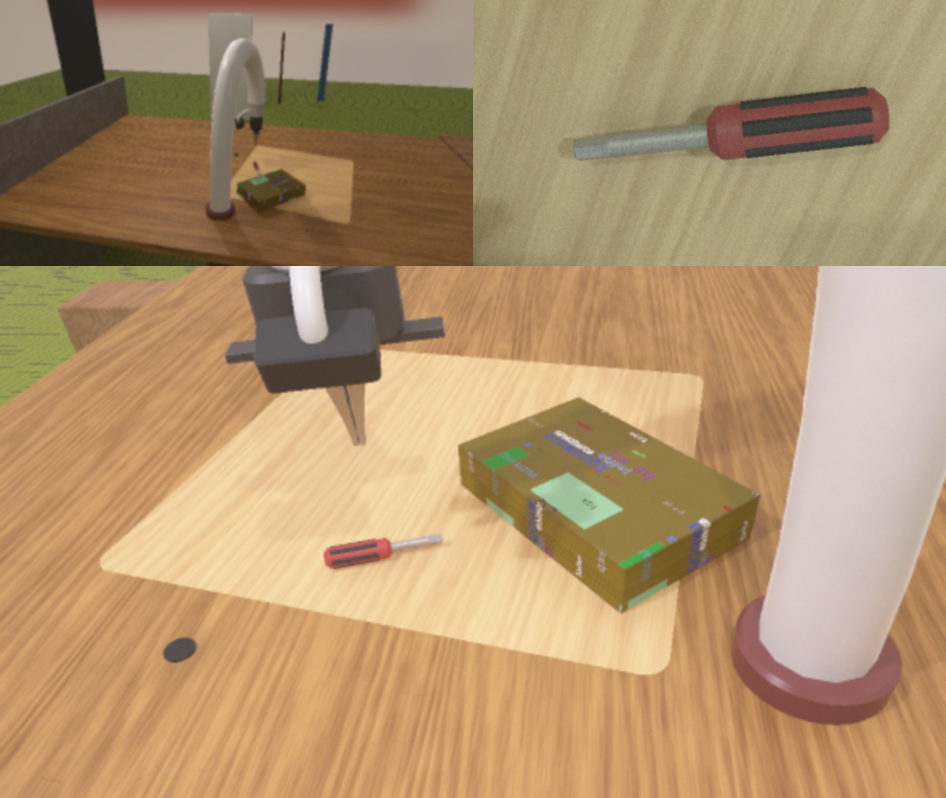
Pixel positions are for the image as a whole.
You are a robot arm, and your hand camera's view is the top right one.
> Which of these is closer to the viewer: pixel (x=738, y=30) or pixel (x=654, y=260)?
pixel (x=738, y=30)
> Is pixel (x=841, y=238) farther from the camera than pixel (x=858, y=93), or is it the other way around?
pixel (x=841, y=238)
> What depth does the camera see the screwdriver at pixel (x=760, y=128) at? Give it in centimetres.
17.3
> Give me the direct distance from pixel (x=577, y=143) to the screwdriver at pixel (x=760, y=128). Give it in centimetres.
5.2
